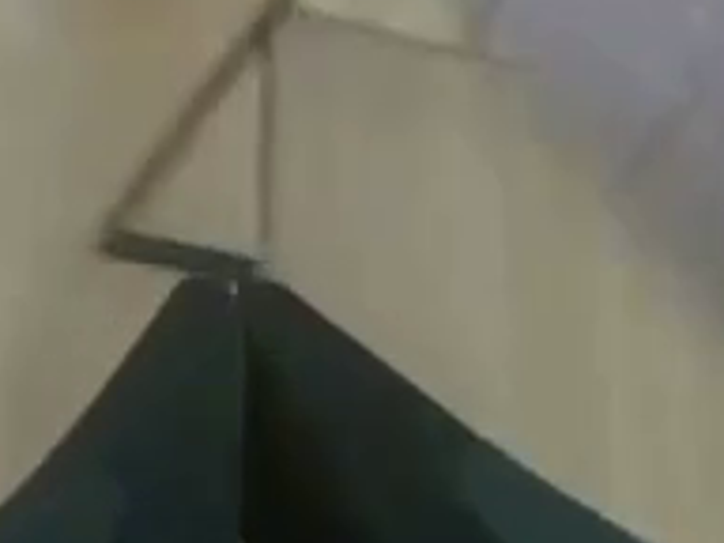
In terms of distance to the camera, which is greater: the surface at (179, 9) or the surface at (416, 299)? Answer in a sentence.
The surface at (179, 9) is further.
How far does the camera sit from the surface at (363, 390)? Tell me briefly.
86 millimeters.
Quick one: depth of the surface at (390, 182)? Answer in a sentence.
The camera is 319 millimeters from the surface at (390, 182).
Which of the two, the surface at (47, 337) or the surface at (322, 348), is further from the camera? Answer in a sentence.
The surface at (47, 337) lies farther out.
